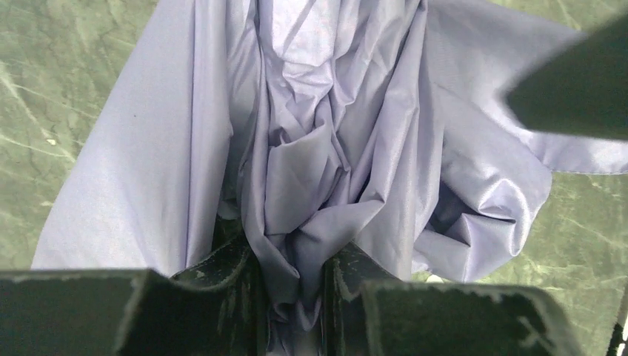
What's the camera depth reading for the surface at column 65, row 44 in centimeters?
Somewhere near 14.0 cm.
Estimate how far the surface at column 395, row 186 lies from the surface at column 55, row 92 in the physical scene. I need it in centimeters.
Looks like 15.6 cm.
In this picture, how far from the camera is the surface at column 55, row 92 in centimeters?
14.4 cm from the camera.
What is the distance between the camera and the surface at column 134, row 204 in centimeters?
Roughly 10.8 cm.
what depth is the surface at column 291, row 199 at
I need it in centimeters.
It's about 9.9 cm away.
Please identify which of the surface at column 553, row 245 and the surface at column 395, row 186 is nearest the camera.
The surface at column 395, row 186 is closer.
